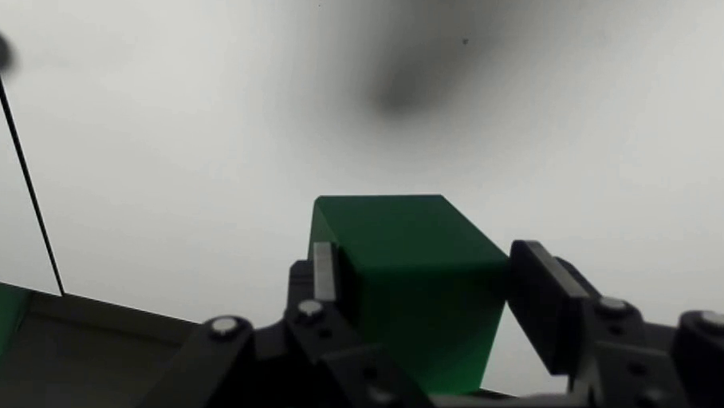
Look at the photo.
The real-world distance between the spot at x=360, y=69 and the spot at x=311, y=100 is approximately 2.0 inches.
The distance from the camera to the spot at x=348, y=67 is 16.2 inches.
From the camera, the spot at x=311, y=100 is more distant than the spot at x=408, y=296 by 11.0 inches.
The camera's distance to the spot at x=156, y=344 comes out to 65.8 inches.
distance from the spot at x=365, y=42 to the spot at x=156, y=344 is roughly 60.5 inches
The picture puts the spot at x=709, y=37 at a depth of 14.8 inches.
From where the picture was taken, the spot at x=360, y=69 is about 16.3 inches away.
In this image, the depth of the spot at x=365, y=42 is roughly 15.6 inches.
